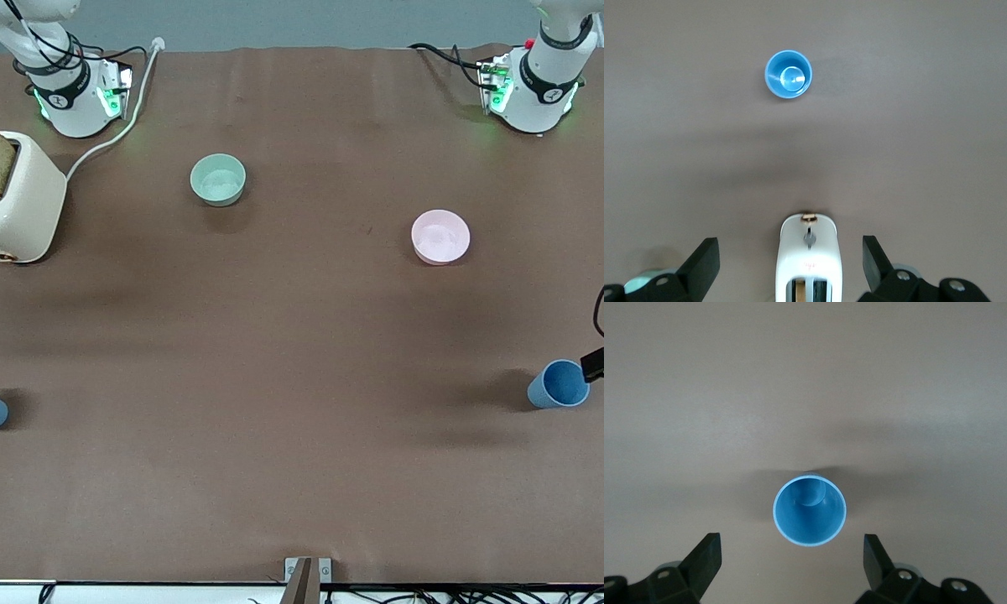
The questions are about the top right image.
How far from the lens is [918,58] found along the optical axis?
0.512m

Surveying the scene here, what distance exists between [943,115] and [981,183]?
193mm

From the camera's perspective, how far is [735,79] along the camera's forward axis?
532 mm

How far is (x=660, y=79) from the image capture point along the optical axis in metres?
0.535

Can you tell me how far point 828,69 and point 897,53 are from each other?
5.81 inches

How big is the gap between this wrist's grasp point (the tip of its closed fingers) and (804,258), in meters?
0.323

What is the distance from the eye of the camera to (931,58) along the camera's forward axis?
0.511 meters

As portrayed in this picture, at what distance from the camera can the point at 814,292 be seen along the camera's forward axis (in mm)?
483

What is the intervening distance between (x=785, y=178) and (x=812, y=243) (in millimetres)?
169

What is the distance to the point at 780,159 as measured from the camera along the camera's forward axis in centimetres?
57.1

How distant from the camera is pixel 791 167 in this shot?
57.4 cm

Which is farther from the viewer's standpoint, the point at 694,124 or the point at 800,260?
the point at 694,124

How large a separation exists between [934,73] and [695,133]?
547 millimetres

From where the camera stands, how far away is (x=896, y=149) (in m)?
0.558

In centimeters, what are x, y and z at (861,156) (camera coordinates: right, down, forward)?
(12.5, 1.0, 56.4)

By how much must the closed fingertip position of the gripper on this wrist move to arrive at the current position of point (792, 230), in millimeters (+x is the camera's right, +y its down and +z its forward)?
(-20, 112, 369)

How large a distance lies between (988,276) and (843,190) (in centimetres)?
45.1

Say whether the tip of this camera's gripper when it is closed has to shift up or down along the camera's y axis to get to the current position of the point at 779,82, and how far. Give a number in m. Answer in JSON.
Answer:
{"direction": "up", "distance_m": 0.208}

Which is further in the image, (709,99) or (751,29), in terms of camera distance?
(709,99)

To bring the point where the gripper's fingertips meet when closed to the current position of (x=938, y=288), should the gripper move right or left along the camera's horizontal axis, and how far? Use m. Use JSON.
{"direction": "right", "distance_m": 0.066}

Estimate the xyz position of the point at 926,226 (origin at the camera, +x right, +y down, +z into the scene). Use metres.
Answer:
(0.297, 0.186, 0.601)

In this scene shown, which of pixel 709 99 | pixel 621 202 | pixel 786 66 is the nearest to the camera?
pixel 786 66

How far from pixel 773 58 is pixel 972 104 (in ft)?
1.442

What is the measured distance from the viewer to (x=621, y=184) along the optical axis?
59.5 cm

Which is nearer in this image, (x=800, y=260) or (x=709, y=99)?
(x=800, y=260)

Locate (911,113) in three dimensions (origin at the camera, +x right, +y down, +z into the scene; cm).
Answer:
(23.0, -8.5, 53.9)

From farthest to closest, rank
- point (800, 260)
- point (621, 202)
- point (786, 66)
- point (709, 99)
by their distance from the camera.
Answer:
point (621, 202) → point (709, 99) → point (786, 66) → point (800, 260)
